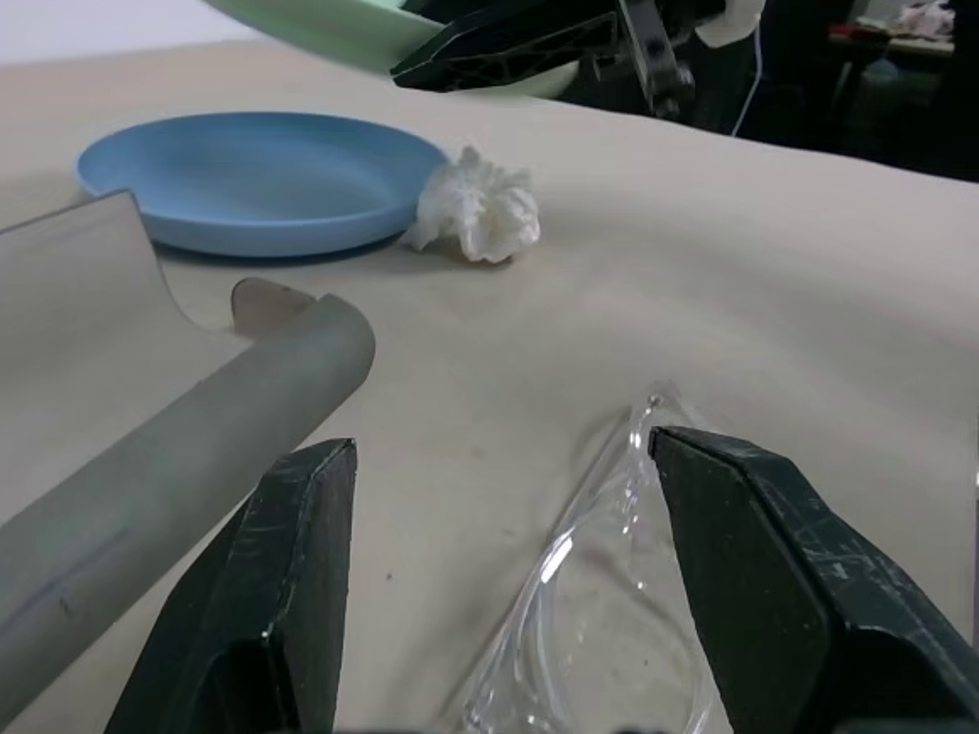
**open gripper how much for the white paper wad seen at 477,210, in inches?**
2.3

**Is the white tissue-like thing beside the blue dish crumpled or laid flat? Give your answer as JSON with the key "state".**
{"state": "crumpled"}

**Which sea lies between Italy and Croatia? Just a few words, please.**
The Adriatic Sea

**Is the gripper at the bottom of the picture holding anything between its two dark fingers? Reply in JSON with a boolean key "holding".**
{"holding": false}

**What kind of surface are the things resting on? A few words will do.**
A pale beige tabletop

